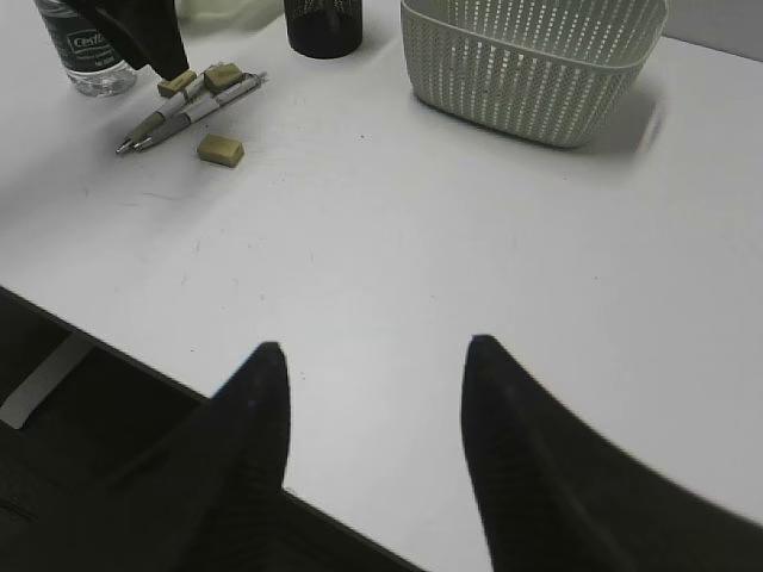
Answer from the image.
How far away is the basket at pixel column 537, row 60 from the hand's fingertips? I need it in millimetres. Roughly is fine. 390 mm
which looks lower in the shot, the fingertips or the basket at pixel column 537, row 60 the fingertips
